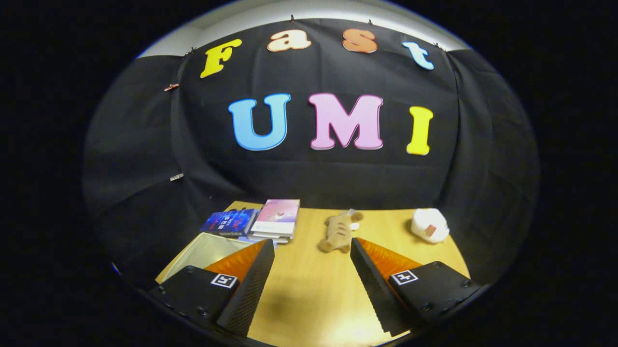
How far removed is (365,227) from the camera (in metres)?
0.655

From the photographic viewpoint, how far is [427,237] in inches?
17.99

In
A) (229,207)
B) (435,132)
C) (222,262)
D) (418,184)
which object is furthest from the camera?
(229,207)

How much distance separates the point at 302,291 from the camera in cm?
36.1

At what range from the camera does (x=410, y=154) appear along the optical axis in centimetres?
72.9

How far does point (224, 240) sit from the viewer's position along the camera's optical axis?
0.393m

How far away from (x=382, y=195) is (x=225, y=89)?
1155 millimetres

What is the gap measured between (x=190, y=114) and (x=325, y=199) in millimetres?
1113

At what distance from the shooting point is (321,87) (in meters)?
0.644

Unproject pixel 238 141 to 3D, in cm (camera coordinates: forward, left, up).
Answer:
(79.8, 41.7, 24.3)

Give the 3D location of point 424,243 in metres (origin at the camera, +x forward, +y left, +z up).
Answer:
(0.483, -0.459, -0.301)

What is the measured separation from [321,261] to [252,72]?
1.075 meters

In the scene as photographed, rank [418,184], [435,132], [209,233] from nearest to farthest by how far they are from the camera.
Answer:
[209,233], [435,132], [418,184]

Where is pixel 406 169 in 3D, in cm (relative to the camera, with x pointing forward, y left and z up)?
(76.3, -51.0, 6.4)

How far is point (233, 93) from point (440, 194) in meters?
1.461

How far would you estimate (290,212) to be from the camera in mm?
657

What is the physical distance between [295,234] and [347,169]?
17.38 inches

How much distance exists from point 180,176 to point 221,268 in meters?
1.163

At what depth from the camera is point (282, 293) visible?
35.5cm

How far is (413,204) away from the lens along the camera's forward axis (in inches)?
33.36

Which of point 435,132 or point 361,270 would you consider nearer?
point 361,270

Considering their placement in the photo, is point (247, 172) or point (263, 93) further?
point (247, 172)

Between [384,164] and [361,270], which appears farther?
[384,164]
